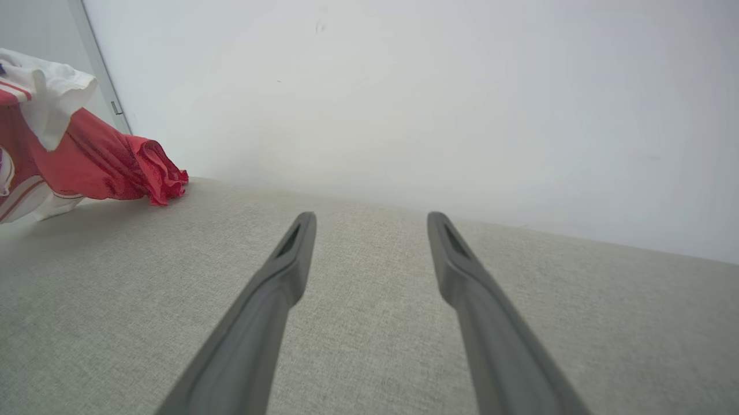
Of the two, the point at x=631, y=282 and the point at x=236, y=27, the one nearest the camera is the point at x=631, y=282.
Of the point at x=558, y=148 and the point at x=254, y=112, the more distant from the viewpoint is the point at x=254, y=112.
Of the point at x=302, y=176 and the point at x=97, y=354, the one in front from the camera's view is the point at x=97, y=354.
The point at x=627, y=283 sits 26.3 cm from the camera.
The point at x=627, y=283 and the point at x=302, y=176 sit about 57.9 cm from each other.
